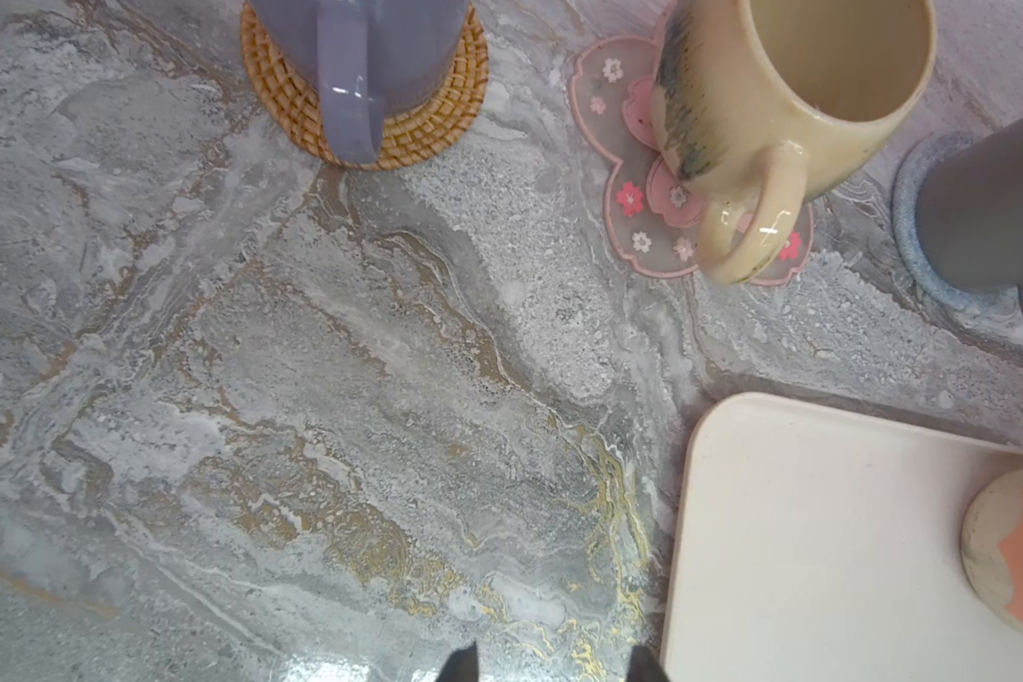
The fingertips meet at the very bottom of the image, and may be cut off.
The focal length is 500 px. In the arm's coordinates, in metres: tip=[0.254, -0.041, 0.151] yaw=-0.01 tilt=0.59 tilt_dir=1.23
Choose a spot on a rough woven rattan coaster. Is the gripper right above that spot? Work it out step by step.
Rough woven rattan coaster: at (427, 129)
Where the gripper would land: (481, 532)
Error right in the picture ≈ -0.028 m
Error up in the picture ≈ 0.176 m
Picture right, in the arm's axes = (cos(yaw), sin(yaw)) = (cos(-0.01), sin(-0.01)) = (1.000, -0.010)
Picture up, in the arm's axes = (-sin(yaw), cos(yaw)) = (0.010, 1.000)
Move = error right × picture right + error up × picture up = -0.028 × (1.000, -0.010) + 0.176 × (0.010, 1.000) = (-0.026, 0.176) m
New position = tip + move = (0.254, -0.041) + (-0.026, 0.176) = (0.228, 0.135) m
Length of the move = √((-0.026)² + 0.176²) = 0.178 m
Lined up (within 0.02 m)? 0.178 ≥ 0.02, so no
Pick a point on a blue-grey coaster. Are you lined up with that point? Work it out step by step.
Blue-grey coaster: at (943, 144)
Where the gripper would land: (481, 532)
Error right in the picture ≈ 0.271 m
Error up in the picture ≈ 0.203 m
Picture right, in the arm's axes = (cos(yaw), sin(yaw)) = (cos(-0.01), sin(-0.01)) = (1.000, -0.010)
Picture up, in the arm's axes = (-sin(yaw), cos(yaw)) = (0.010, 1.000)
Move = error right × picture right + error up × picture up = 0.271 × (1.000, -0.010) + 0.203 × (0.010, 1.000) = (0.273, 0.200) m
New position = tip + move = (0.254, -0.041) + (0.273, 0.200) = (0.527, 0.159) m
Length of the move = √(0.273² + 0.200²) = 0.338 m
Lined up (within 0.02 m)? 0.338 ≥ 0.02, so no
